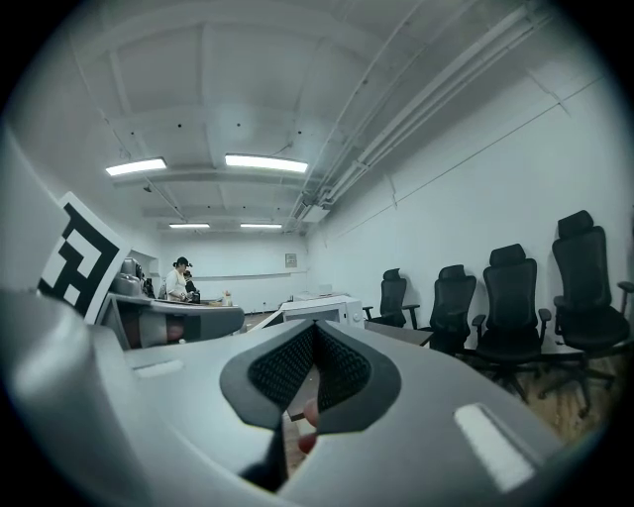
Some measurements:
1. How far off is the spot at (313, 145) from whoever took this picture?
2.578 m
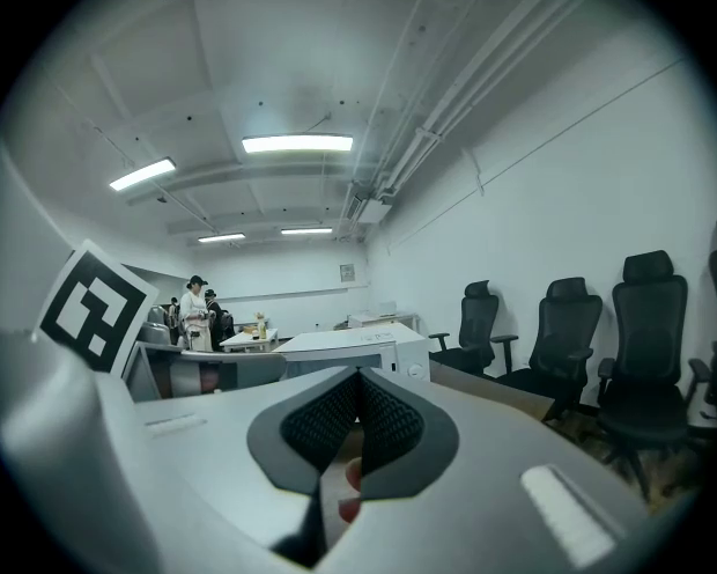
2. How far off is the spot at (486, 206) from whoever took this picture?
1.538 m
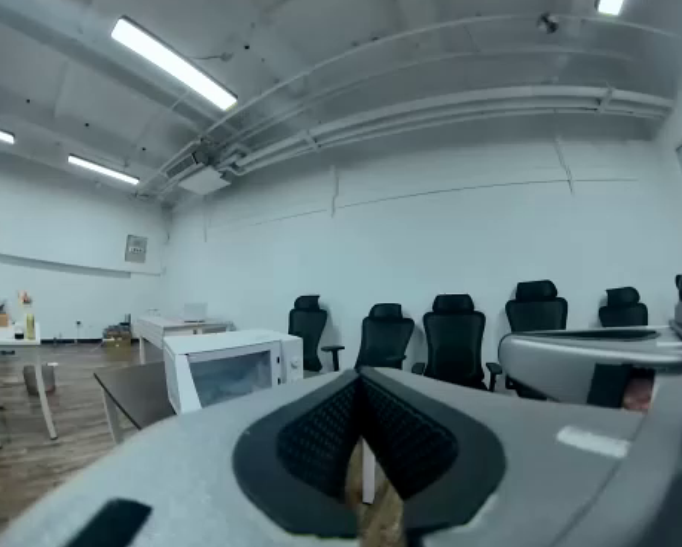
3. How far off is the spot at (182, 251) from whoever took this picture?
4.134 m
